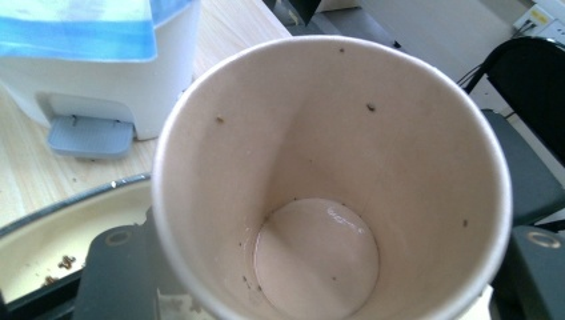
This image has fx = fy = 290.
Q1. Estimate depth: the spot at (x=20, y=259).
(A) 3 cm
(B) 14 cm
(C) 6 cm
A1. B

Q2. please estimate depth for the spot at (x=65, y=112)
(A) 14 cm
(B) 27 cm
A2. B

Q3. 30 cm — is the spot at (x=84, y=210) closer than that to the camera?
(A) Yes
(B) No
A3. A

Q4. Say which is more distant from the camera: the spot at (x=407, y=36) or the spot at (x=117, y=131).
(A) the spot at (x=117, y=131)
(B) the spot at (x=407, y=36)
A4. B

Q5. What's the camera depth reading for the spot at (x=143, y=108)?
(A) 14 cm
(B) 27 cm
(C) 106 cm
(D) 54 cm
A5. B

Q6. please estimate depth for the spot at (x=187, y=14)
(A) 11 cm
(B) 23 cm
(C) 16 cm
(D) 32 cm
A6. B

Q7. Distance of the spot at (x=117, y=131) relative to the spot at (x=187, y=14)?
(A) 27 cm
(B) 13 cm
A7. B

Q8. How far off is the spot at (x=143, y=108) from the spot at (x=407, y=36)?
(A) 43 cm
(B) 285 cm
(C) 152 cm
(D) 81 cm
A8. C

